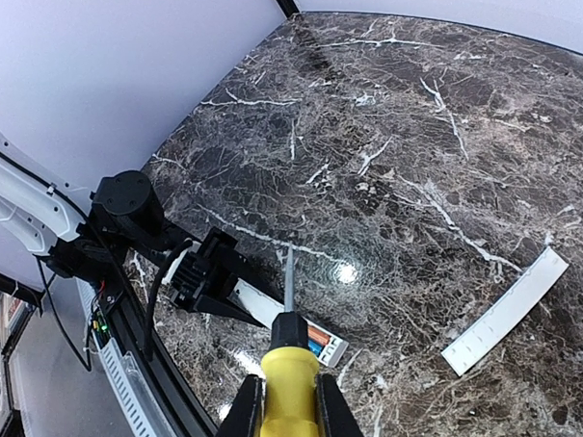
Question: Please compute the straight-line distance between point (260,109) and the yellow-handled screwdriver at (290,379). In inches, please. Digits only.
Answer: 21.7

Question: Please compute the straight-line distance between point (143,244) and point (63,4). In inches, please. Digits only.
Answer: 21.3

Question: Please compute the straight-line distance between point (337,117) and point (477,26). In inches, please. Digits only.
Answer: 12.5

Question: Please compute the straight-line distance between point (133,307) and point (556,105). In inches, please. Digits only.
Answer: 26.9

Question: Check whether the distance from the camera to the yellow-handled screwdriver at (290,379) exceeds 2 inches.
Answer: Yep.

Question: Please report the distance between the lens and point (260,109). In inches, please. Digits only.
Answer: 22.7

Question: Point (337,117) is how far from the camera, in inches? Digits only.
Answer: 18.6

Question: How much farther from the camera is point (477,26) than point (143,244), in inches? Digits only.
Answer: 3.6

